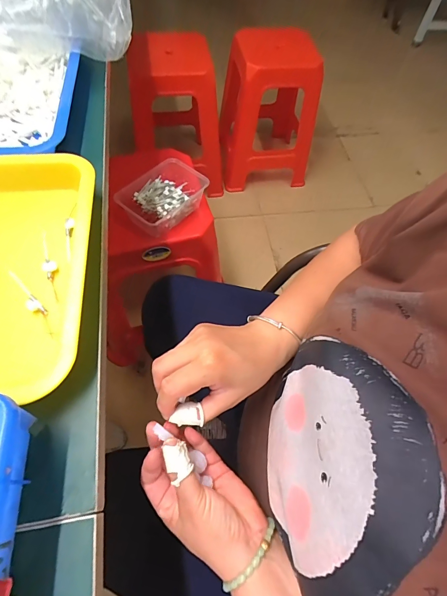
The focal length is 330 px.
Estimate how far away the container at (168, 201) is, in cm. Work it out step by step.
Endpoints: (132, 221), (195, 169)
True size: about 16.8 cm
Size in pixels = sqrt((195 - 132)^2 + (221 - 169)^2) = 82 px
Depth = focal length * true size / size in pixels = 330 * 16.8 / 82 = 67.6 cm
